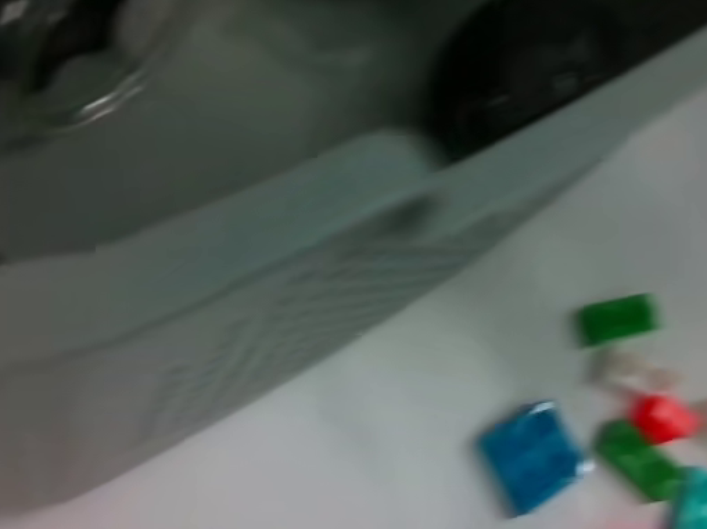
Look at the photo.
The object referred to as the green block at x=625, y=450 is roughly 3.9 centimeters long.
